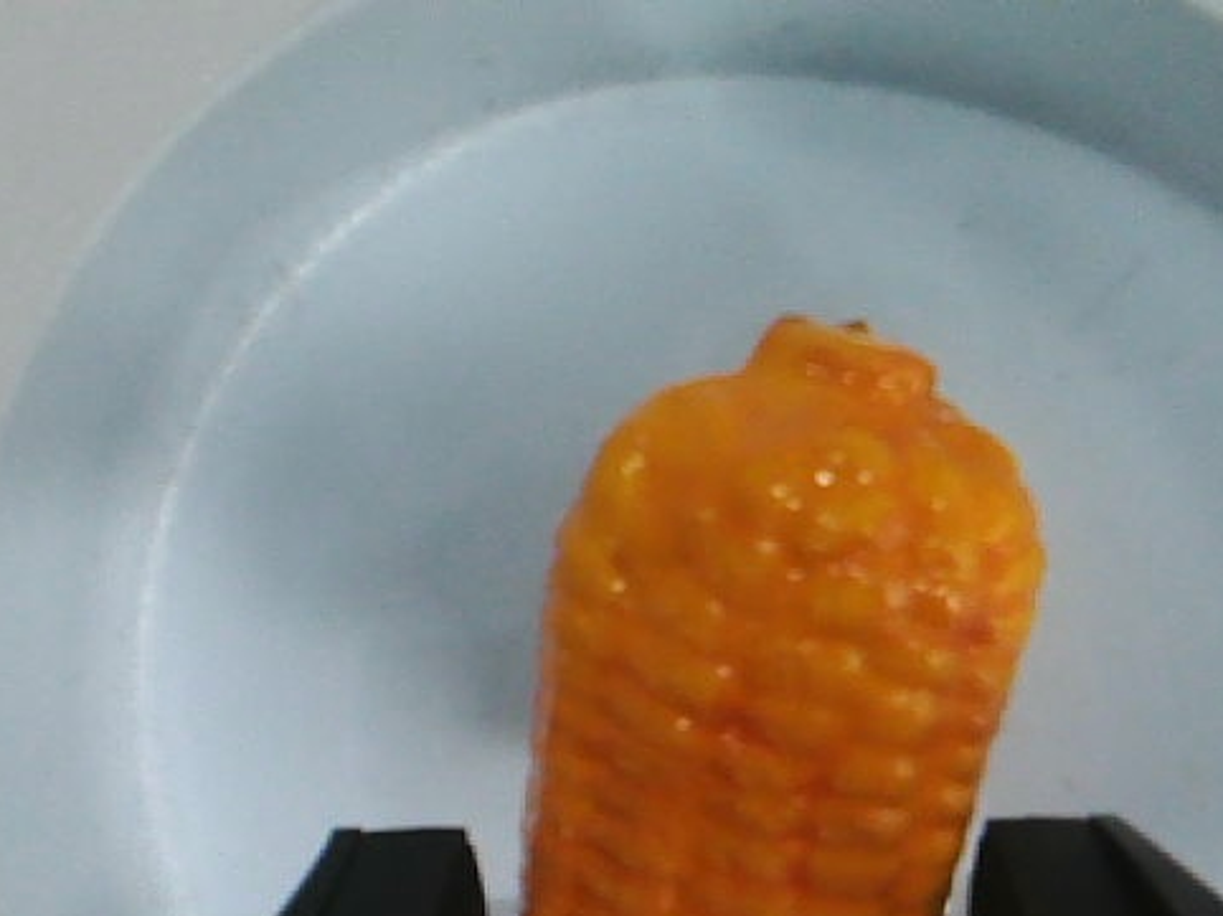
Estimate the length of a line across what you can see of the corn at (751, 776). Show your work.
True size: about 3.9 cm
Edges: (536, 757), (973, 796)
Apparent size = sqrt((973 - 536)^2 + (796 - 757)^2) = 439 px
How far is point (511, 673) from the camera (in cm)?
15.0
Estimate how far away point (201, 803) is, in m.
0.161
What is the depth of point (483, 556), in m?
0.148
